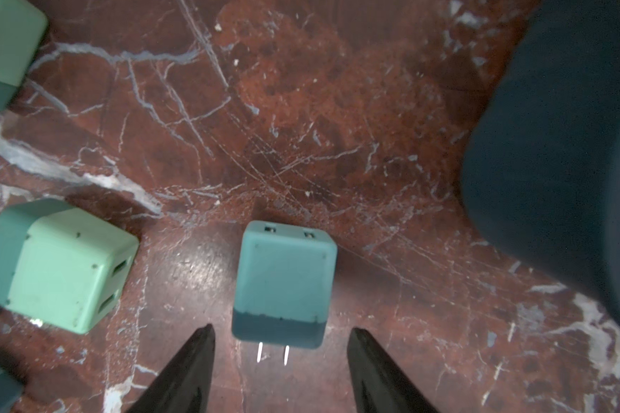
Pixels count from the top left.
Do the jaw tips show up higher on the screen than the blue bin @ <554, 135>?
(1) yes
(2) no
(2)
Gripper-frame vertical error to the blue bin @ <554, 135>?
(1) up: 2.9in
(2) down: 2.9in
(1)
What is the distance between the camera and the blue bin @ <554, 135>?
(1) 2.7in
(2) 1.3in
(1)
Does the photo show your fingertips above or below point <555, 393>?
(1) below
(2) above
(2)
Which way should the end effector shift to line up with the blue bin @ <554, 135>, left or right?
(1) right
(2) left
(1)
